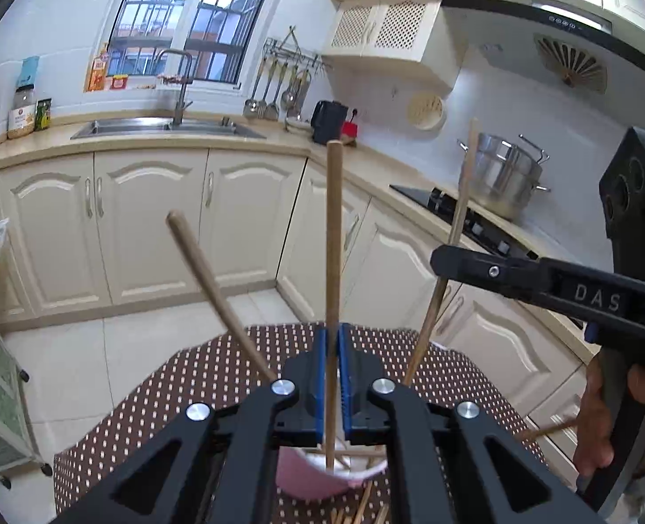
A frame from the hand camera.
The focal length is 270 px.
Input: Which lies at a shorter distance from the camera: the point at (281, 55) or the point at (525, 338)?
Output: It looks like the point at (525, 338) is nearer.
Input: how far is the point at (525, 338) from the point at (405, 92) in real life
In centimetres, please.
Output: It comes to 137.4 centimeters.
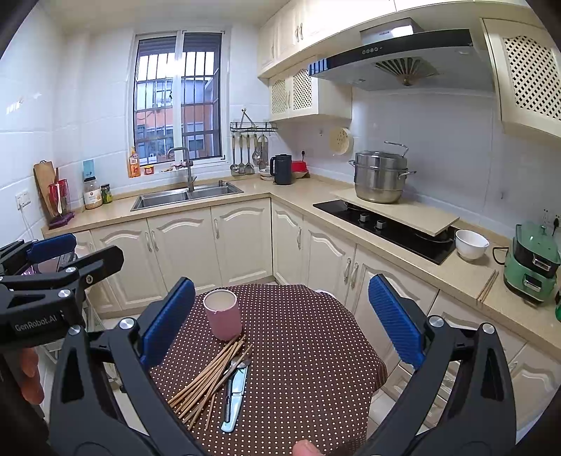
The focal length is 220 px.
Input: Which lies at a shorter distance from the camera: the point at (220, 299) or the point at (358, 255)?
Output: It looks like the point at (220, 299) is nearer.
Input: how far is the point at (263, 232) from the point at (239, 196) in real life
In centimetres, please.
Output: It comes to 35.0 centimeters.
